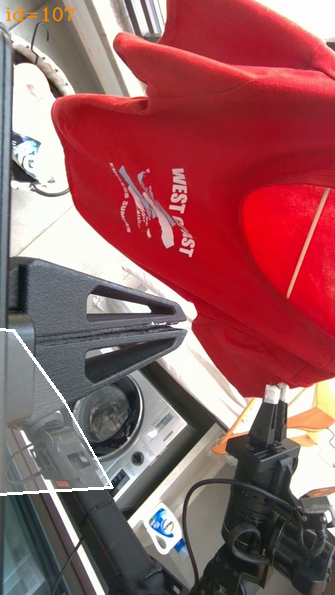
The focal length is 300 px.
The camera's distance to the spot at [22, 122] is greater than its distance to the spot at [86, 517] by twenty-seven centimetres.
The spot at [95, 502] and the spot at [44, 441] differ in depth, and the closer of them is the spot at [95, 502].
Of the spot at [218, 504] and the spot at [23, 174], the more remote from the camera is the spot at [218, 504].
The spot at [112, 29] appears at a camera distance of seventy-eight centimetres.
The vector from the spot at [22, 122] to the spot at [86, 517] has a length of ninety-one centimetres.
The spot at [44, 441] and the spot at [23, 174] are seventy-three centimetres apart.
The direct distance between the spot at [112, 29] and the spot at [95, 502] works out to one hundred eight centimetres.
